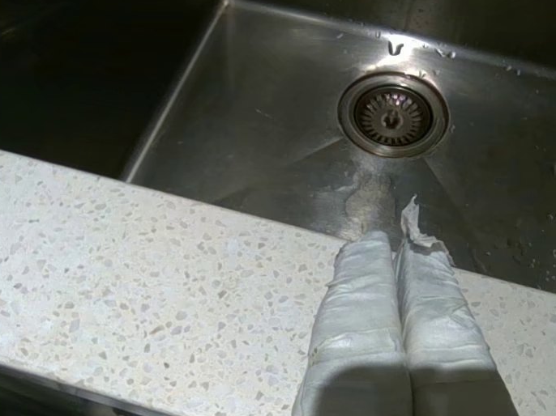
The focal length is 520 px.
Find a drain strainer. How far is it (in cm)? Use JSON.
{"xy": [391, 104], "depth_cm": 58.3}
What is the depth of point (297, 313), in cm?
22.0
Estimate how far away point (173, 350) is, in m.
0.213
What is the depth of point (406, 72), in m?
0.604
